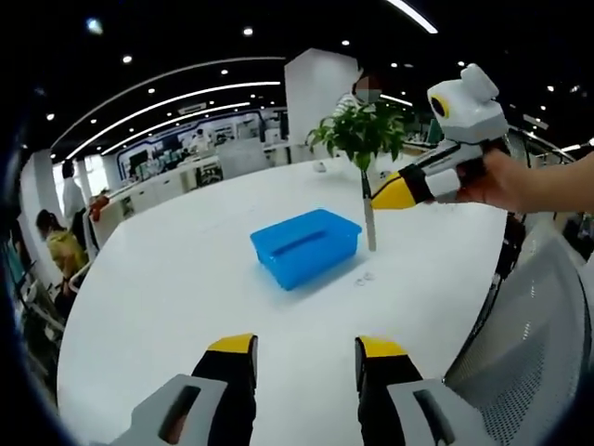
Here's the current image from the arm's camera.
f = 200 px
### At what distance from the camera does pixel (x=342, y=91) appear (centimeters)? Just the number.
252.1

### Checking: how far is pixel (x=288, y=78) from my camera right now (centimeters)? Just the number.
272.3

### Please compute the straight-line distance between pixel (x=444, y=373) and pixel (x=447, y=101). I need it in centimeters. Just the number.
28.7

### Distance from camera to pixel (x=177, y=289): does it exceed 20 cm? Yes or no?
yes

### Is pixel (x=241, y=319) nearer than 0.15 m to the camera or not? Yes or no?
no

